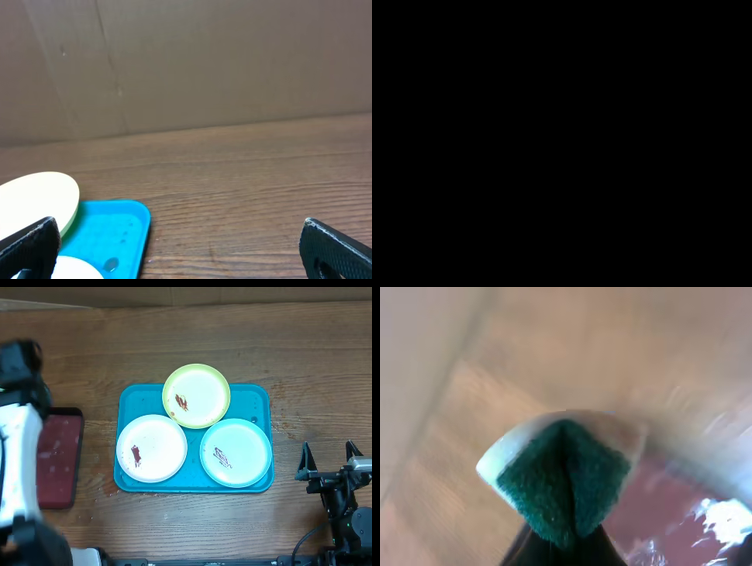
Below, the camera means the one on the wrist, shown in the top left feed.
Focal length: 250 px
How far away along the pointing direction is the yellow-green plate located at 19,202 from the gripper fingertips? [m] Number only.

0.258

Do we move right or left to line up with the yellow-green plate located at 19,202?

left

